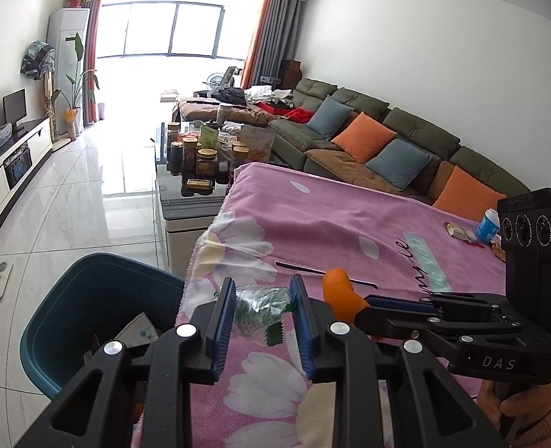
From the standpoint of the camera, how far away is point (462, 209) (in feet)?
3.78

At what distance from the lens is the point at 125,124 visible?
8.857ft

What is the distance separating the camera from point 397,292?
26.0 cm

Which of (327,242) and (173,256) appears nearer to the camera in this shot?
(327,242)

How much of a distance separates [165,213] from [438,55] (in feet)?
7.71

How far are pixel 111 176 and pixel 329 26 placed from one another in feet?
10.32

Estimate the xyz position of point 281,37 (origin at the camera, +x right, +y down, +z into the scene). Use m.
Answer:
(0.129, -2.782, 2.899)

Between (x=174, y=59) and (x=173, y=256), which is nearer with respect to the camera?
(x=173, y=256)

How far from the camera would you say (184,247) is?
2.716 feet

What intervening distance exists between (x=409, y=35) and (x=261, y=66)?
221.3 centimetres

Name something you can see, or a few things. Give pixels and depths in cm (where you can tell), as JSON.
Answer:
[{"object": "teal bin", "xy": [98, 294], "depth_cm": 24.9}, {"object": "sofa", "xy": [421, 131], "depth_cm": 155.8}, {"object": "blue cup", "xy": [488, 228]}, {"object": "thin black stick", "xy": [304, 269]}, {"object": "pink flowered blanket", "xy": [339, 221]}]

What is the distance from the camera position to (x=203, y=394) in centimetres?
12.8

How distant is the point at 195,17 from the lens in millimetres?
3185

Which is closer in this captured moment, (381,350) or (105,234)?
(381,350)

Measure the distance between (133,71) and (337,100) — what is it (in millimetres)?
3704

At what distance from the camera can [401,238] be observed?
14.39 inches

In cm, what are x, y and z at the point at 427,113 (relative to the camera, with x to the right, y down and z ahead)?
(130.1, -91.9, 164.1)

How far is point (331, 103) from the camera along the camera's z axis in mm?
2129
